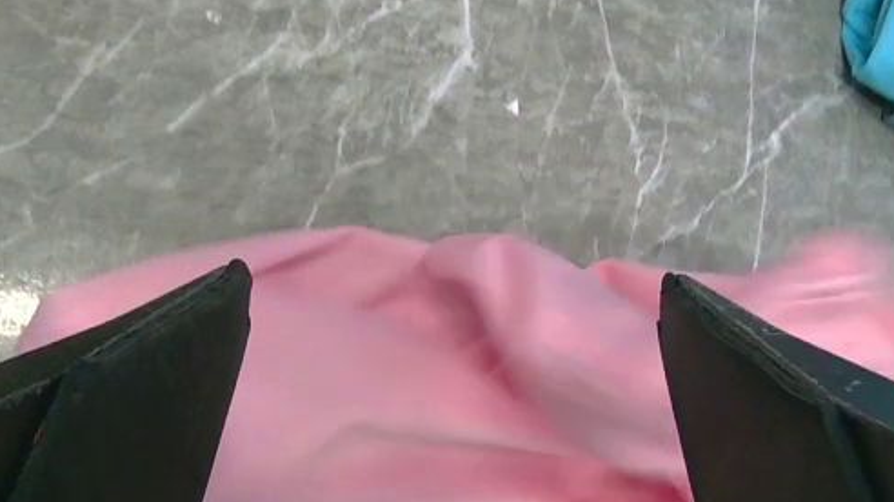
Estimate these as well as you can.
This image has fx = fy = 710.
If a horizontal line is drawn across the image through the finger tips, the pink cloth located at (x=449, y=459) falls below it.
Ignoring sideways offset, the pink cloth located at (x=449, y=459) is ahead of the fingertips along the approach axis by 3.7 cm.
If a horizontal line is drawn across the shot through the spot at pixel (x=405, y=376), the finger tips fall above it.
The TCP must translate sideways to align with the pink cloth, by 0.9 cm left.
